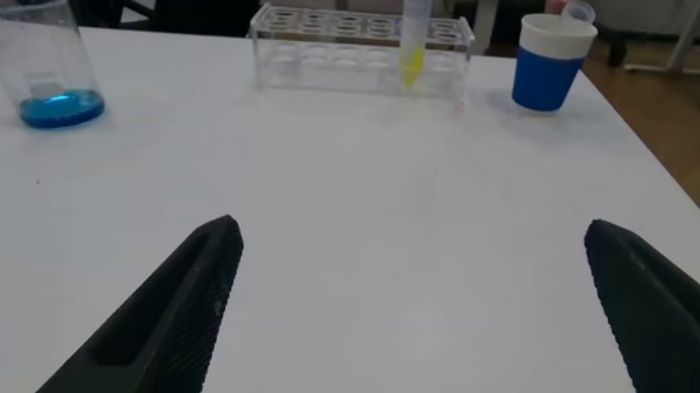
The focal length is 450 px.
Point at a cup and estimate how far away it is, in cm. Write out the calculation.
Pixel: (556, 39)
Edges: (518, 57), (579, 69)
Apparent size = √((579 - 518)² + (69 - 57)²) = 62 px
Physical size ≈ 6.6 cm
Distance = focal length × physical size / apparent size = 450 × 6.6 / 62 = 47.9 cm
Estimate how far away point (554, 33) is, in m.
0.452
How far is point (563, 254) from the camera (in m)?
0.342
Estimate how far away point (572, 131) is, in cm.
48.7
